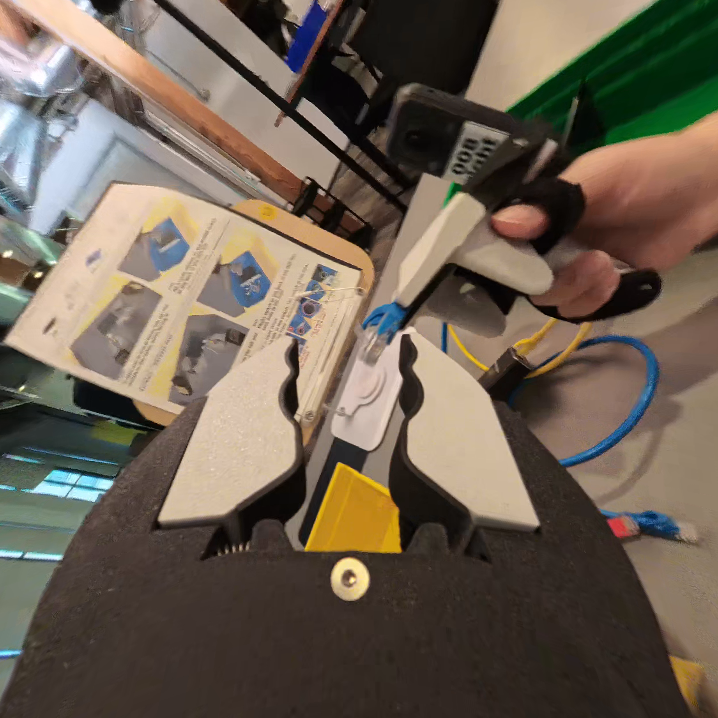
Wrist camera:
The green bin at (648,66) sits 33.7 centimeters from the camera.
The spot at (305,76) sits 197.8 centimeters from the camera.
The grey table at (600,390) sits 29.1 centimeters from the camera.
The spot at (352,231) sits 292.0 centimeters from the camera.
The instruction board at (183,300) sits 41.7 centimeters from the camera.
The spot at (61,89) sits 230.6 centimeters from the camera.
